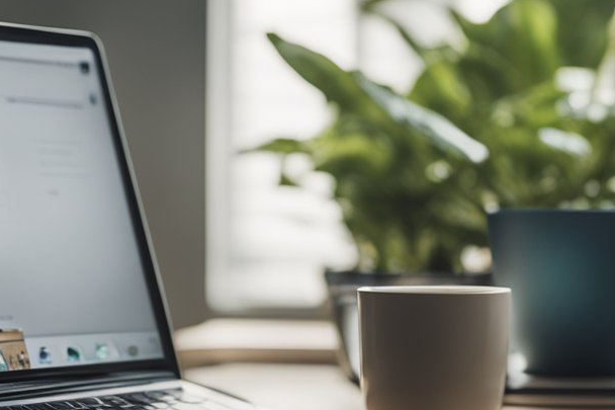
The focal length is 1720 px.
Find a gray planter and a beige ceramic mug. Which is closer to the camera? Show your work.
Gray planter: pixel (352, 306), depth ≈ 134.6 cm
Beige ceramic mug: pixel (433, 362), depth ≈ 103.6 cm
Depths: 103.6 < 134.6
Answer: beige ceramic mug
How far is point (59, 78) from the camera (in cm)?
107.9
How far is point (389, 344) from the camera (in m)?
1.043
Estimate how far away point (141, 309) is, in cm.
109.8
